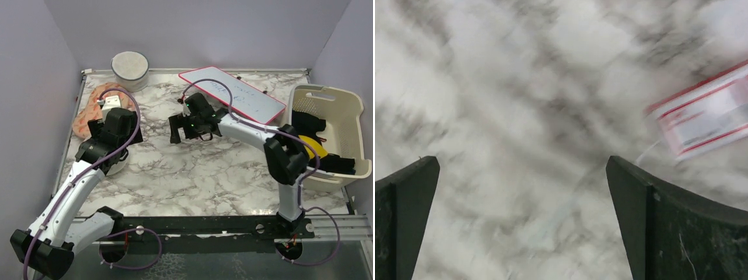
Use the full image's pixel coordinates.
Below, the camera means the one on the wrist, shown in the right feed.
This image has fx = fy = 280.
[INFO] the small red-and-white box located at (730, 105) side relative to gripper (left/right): Right
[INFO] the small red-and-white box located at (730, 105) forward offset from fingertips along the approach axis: 25 millimetres
